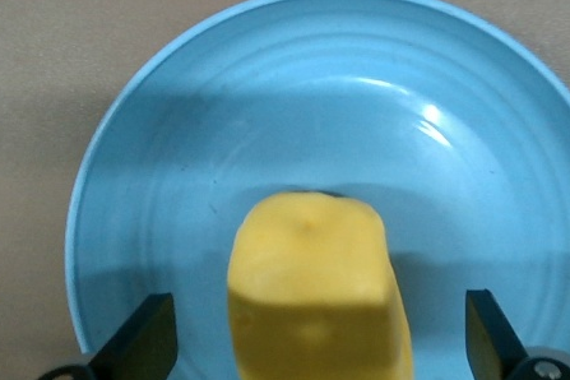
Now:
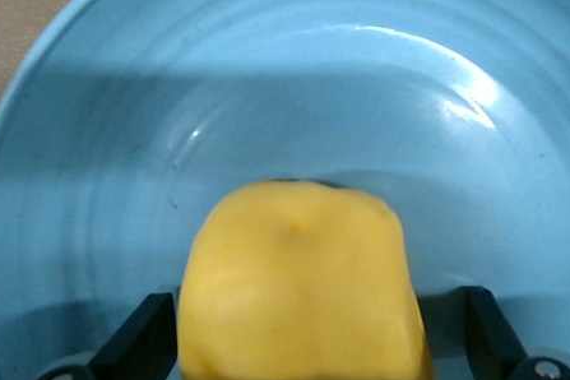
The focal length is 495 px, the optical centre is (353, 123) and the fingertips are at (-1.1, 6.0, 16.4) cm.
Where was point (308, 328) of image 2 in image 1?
[317, 292]
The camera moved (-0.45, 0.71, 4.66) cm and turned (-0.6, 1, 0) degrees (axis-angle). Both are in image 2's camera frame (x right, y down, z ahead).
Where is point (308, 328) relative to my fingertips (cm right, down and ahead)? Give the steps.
Same point in image 1: (317, 292)
Lens distortion: small
Without the rotation = (317, 292) rotated by (0.6, -1, 0) degrees = (308, 286)
Shift in y = 286 − 328 = -42 px
Pixels from centre = 286 − 123 = 163 px
Depth = (focal length × move down − pixels from centre × move ahead) ÷ shift = (495 × 0.71 − 163 × 4.66) ÷ (-42) = (351.45 − 759.58) ÷ (-42) = -408.13 ÷ (-42) = 9.7 cm
Right of the camera = (x − centre x) × depth ÷ focal length = (308 − 353) × 9.7 ÷ 495 = -0.9 cm
Down from the camera = (y − centre y) × depth ÷ focal length = (328 − 123) × 9.7 ÷ 495 = 4.0 cm
Offset = (right, down, depth) − fingertips = (-0.9, 4.0, 9.7) − (-1.1, 6.0, 16.4) = (0.2, -2.0, -6.7) cm
Would closing now pinch that exact spot? no
